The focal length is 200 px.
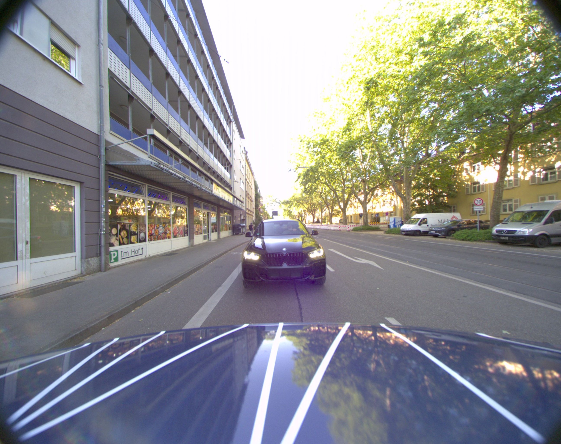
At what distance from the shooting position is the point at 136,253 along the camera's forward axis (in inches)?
288

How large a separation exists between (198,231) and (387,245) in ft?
41.6

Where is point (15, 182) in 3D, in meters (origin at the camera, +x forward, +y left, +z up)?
(3.89, 5.27, 0.82)

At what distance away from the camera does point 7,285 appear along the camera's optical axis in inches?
149

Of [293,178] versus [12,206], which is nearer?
[12,206]

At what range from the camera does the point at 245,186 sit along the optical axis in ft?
120

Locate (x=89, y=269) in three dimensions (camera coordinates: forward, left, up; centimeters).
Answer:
(533, 520, -122)

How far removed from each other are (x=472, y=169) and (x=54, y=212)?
4027cm

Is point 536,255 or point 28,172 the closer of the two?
point 28,172

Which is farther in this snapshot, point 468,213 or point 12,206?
point 468,213

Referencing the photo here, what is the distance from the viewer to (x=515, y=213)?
40.1 ft

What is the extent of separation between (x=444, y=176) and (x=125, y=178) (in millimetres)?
34880

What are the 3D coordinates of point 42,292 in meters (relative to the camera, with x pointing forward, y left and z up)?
(4.31, 5.23, -1.48)

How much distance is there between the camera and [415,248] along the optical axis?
11604 millimetres

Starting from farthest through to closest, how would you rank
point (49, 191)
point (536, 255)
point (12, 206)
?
1. point (536, 255)
2. point (49, 191)
3. point (12, 206)

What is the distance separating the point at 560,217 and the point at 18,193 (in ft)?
71.2

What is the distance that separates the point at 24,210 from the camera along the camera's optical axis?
4.06m

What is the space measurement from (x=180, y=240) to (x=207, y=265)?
13.3 ft

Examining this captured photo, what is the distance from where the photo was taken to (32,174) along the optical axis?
4074mm

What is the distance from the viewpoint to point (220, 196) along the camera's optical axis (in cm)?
1409

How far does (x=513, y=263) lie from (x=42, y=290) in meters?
14.1

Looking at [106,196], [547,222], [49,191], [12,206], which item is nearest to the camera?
[12,206]

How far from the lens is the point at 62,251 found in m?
4.80
